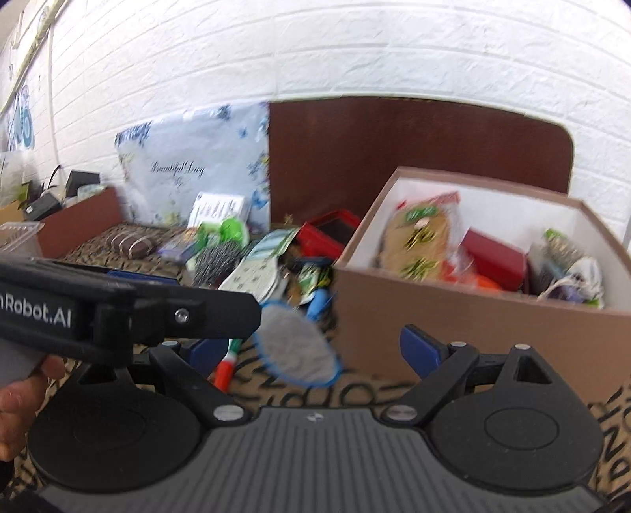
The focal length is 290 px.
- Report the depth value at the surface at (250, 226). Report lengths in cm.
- Roughly 56.2 cm from the viewpoint.
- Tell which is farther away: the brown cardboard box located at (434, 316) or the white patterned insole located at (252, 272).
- The white patterned insole is the more distant one.
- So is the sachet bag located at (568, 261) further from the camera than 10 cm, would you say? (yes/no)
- yes
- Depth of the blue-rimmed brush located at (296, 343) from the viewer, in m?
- 0.245 m or so.
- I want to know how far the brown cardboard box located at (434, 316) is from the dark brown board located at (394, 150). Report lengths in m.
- Estimated: 0.296 m.
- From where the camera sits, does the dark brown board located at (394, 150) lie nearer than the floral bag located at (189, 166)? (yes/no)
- yes
